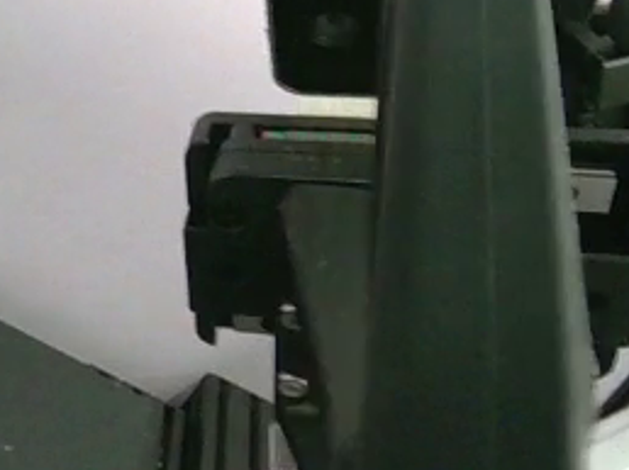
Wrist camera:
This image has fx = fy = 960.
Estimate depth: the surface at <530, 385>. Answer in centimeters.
7.2
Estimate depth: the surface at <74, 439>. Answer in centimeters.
64.0
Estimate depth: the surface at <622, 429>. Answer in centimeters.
47.1
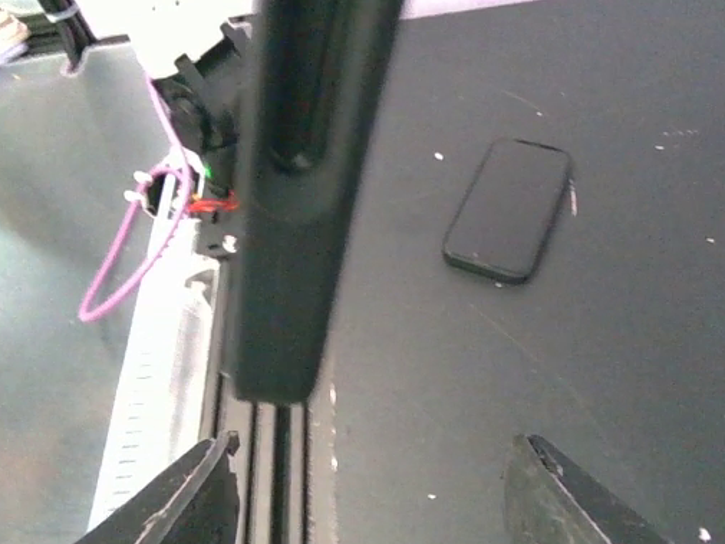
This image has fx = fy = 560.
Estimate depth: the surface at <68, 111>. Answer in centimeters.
68.0
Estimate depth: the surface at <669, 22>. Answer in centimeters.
62.3
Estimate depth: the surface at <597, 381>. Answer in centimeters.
39.7
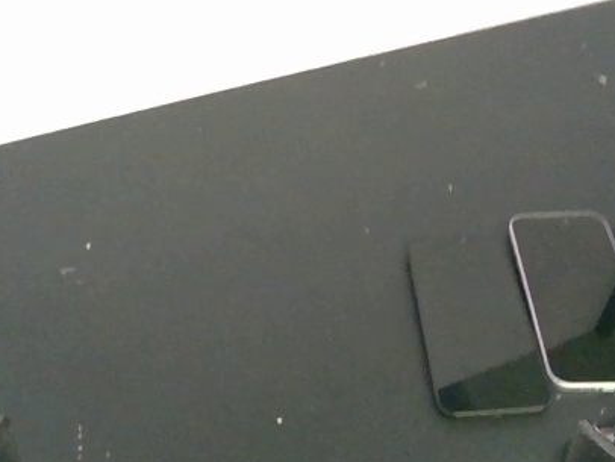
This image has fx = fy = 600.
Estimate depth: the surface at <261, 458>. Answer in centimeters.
35.2
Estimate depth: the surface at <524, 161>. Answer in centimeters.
52.3
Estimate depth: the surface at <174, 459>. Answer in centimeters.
35.4
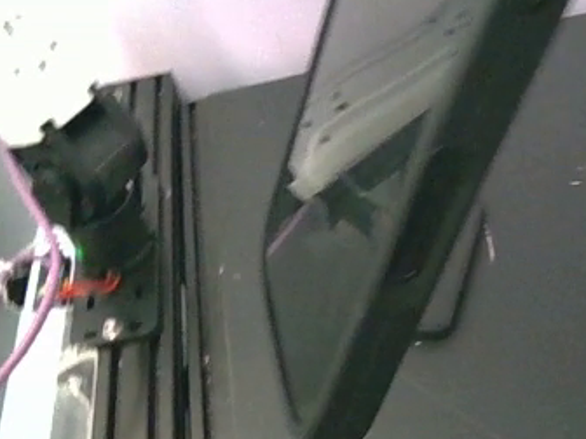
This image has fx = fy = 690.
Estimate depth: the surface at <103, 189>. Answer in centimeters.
49.9
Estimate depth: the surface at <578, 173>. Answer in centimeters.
58.5
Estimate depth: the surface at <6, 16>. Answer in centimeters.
46.3
